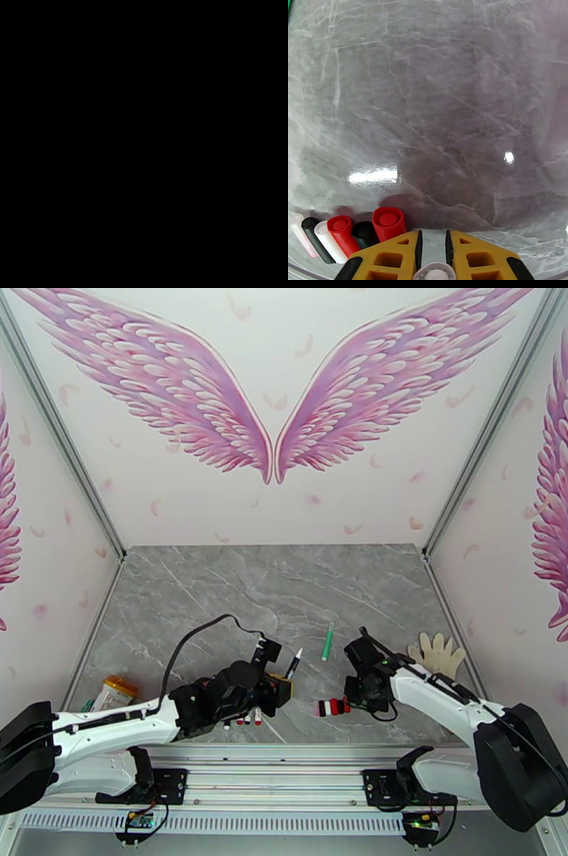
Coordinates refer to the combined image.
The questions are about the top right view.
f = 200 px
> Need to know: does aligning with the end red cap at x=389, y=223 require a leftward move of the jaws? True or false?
true
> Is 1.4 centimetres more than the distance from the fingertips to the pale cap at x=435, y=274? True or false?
false
